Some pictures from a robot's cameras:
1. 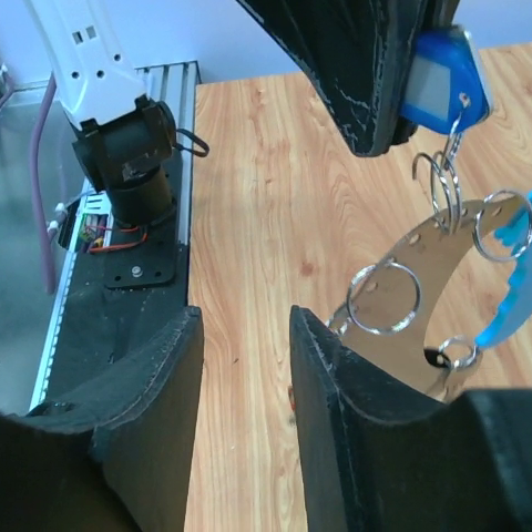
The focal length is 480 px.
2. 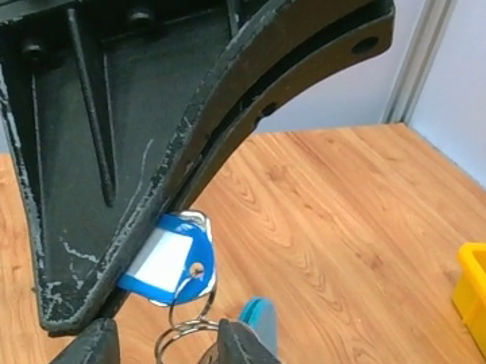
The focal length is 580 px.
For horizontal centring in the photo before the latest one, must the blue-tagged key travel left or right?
Left
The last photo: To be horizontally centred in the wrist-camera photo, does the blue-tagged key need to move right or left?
Right
